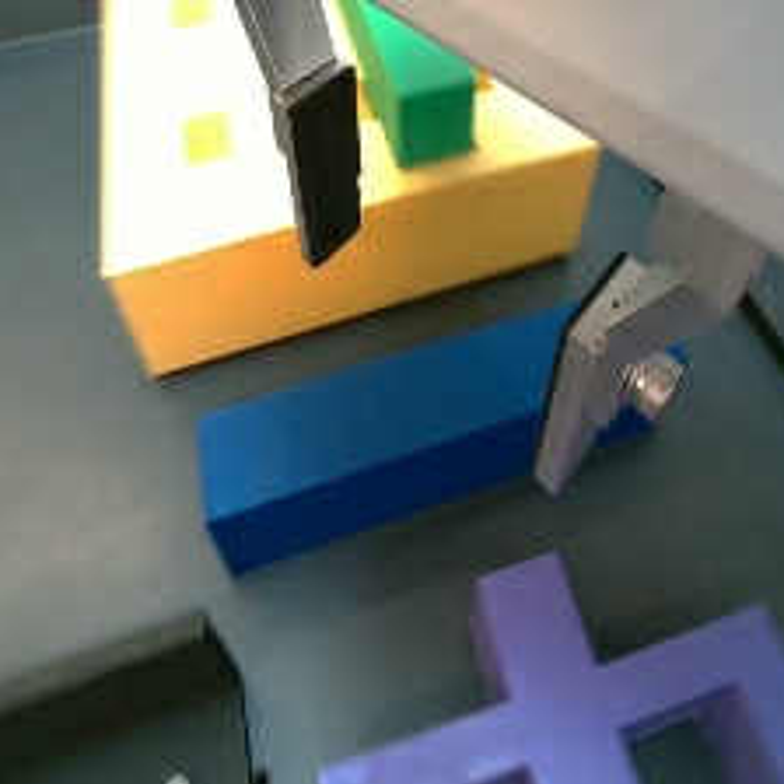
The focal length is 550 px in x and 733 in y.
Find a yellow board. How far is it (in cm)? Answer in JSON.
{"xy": [201, 243], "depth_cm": 23.3}
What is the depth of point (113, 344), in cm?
28.0
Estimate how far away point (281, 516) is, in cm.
20.8
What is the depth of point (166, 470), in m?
0.25
